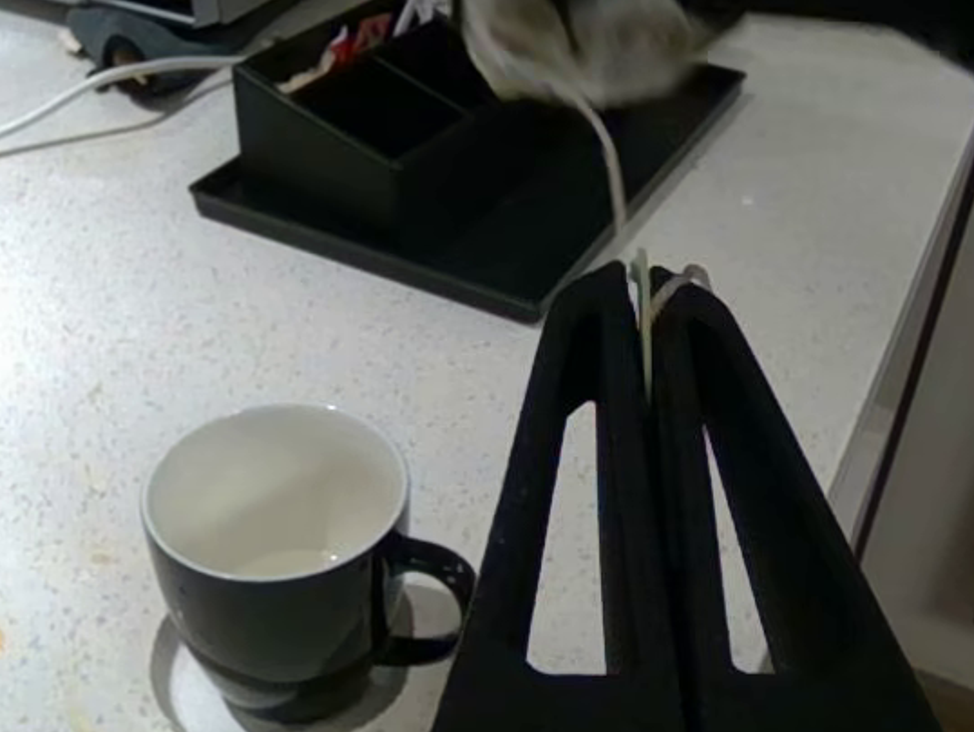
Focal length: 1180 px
Pushed sideways the short way to the frame's border, which border does the cup hit, right or left?
A: right
B: left
=> B
Reading the photo right to left like a line of Arabic text, do you come to the cup after or before the photo's centre?
A: after
B: before
=> A
